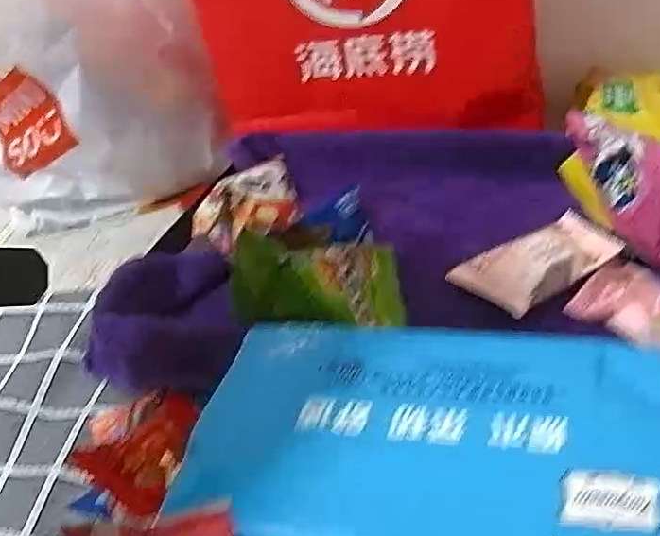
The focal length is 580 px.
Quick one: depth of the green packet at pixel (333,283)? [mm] About 249 mm.
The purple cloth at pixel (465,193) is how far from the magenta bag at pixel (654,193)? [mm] Looks like 136 mm.
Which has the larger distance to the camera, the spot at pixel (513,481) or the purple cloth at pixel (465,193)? The purple cloth at pixel (465,193) is more distant.
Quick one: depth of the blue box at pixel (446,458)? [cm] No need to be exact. Estimated at 15 cm.
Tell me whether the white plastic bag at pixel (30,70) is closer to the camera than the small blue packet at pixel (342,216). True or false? false
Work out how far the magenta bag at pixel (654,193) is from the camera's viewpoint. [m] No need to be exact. Estimated at 0.25 m.
